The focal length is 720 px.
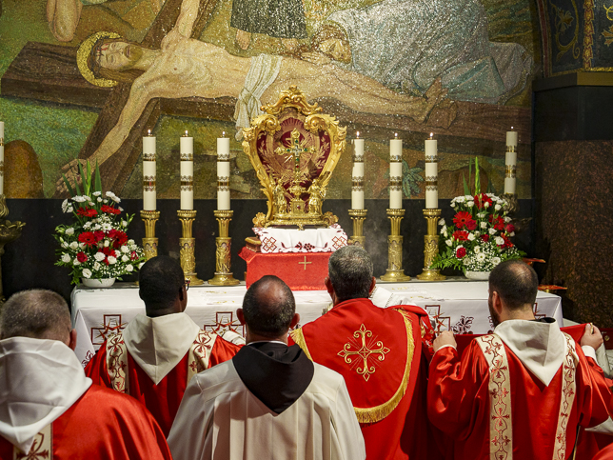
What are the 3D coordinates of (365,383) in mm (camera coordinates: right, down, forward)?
(275, 708, 3314)

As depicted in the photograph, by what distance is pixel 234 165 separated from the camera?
7.37 meters

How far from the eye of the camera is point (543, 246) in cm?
782

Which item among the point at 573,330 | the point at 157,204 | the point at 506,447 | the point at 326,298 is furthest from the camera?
the point at 157,204

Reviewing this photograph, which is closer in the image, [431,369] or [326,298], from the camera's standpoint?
[431,369]

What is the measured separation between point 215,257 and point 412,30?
3193mm

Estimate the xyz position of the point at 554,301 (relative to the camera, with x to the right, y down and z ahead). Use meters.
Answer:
(2.15, 0.62, 6.23)

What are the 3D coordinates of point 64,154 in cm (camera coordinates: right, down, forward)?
(-236, -73, 696)

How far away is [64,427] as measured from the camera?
2.08 m

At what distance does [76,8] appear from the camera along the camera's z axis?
6.93 meters

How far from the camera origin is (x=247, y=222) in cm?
743

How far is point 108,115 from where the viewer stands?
7048 millimetres

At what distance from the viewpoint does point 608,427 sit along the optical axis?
3.63m

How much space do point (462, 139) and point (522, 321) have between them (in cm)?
494

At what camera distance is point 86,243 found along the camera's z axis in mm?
6395

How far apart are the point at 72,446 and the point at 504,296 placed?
1928 mm

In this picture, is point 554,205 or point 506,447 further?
point 554,205

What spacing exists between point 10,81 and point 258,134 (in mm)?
2404

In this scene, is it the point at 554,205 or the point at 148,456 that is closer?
the point at 148,456

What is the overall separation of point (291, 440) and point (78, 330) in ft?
11.0

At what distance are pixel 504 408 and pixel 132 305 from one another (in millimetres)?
3325

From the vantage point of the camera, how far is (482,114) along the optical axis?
782cm

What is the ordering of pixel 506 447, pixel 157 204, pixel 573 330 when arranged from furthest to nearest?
pixel 157 204, pixel 573 330, pixel 506 447
